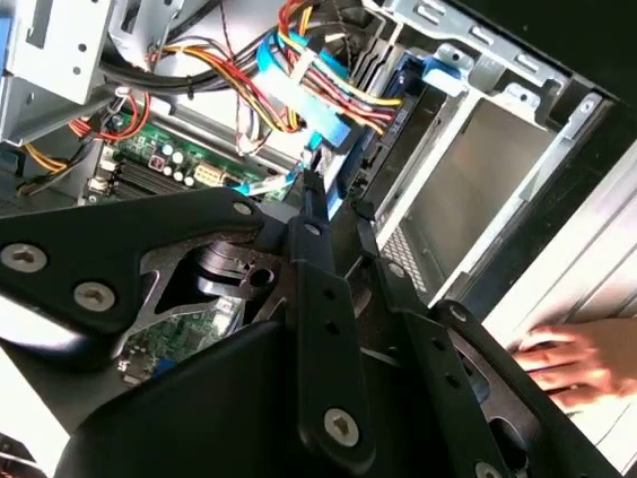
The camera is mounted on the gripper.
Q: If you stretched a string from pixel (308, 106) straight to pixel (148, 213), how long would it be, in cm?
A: Roughly 8.5 centimetres.
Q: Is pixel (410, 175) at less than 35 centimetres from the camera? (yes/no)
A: yes
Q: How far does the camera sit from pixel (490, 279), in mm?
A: Roughly 223 millimetres.
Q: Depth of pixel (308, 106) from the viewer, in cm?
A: I'd say 15.8 centimetres.
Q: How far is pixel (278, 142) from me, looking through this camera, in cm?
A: I'd say 36.2 centimetres.
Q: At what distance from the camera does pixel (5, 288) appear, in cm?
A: 6.1 centimetres or so.
